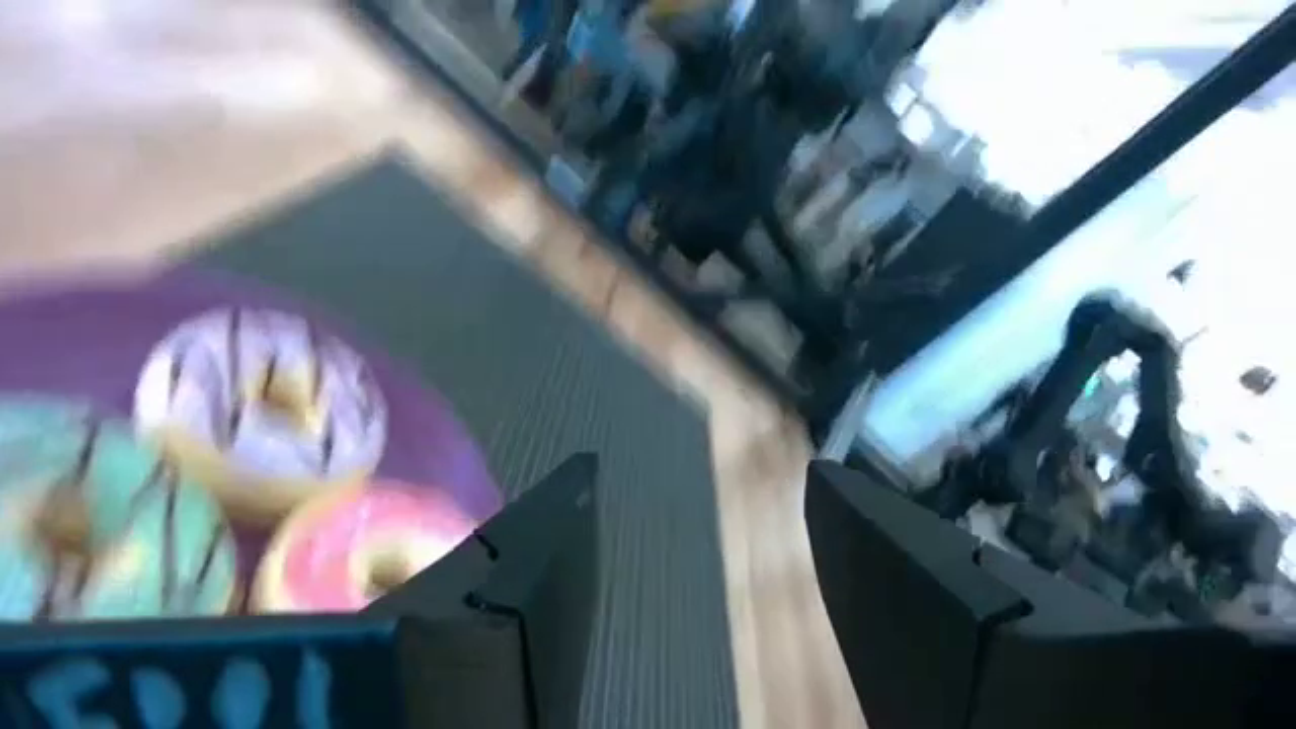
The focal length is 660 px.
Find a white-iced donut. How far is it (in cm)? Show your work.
Position in the image: (258, 397)
Edges: (179, 328), (351, 485)
Size in the image = sqrt((351 - 179)^2 + (485 - 328)^2) = 233 px
Actual size: about 6.7 cm
Depth = focal length * actual size / size in the image = 660 * 6.7 / 233 = 19.0 cm
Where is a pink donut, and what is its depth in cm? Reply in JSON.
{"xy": [361, 537], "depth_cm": 19.0}
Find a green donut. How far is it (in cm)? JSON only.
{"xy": [114, 533], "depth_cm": 14.2}
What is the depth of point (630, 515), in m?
0.34
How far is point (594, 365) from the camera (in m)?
0.41
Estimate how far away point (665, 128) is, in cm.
72.3
